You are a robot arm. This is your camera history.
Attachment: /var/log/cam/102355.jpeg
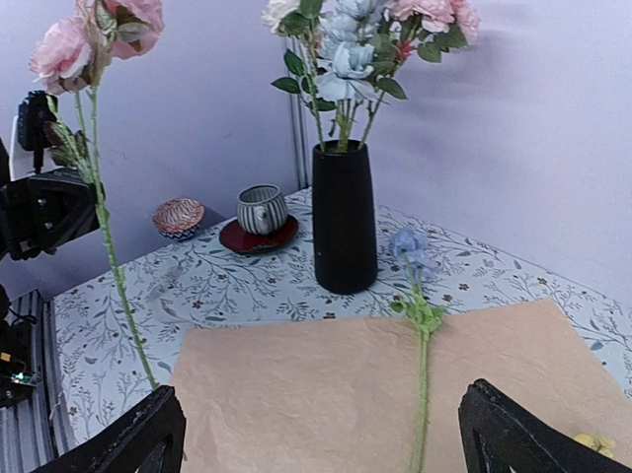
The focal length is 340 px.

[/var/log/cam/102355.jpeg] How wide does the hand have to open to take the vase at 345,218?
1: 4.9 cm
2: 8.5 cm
2: 8.5 cm
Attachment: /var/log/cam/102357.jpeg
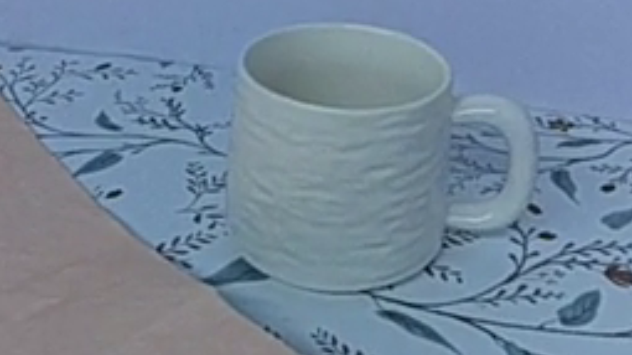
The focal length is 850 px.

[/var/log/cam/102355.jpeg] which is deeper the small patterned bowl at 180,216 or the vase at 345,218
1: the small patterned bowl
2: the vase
1: the small patterned bowl
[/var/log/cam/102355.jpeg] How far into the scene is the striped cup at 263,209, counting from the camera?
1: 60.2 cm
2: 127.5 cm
1: 60.2 cm
